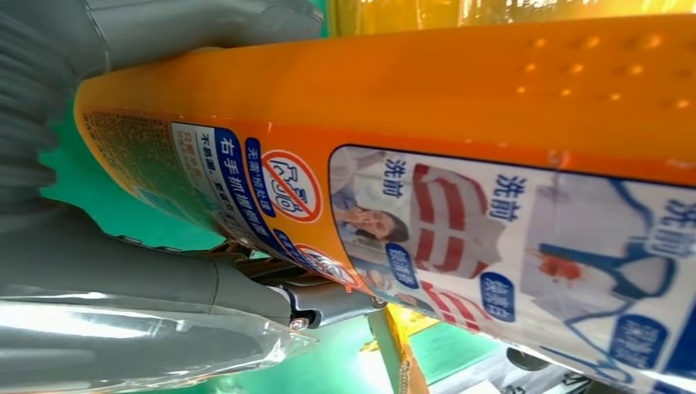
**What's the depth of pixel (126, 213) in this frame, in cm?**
It's 26.3 cm away.

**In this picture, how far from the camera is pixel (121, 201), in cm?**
Somewhere near 25.7 cm.

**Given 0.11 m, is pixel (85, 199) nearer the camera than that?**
no

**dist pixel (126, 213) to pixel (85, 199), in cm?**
Roughly 2.7 cm.

